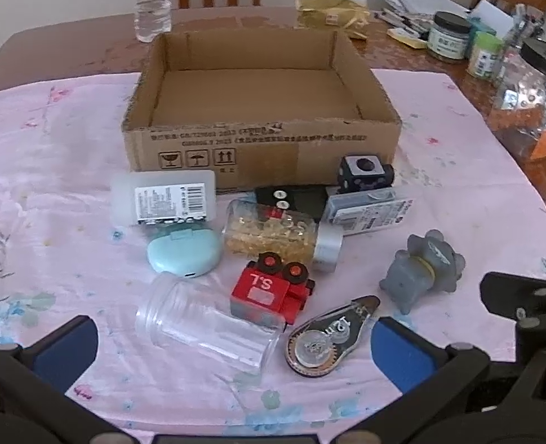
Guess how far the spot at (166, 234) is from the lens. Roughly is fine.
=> 33 centimeters
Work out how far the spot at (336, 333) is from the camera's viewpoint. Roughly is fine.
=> 29 centimeters
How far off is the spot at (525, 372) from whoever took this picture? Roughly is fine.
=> 8 centimeters
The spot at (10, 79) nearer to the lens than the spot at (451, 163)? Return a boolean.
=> False
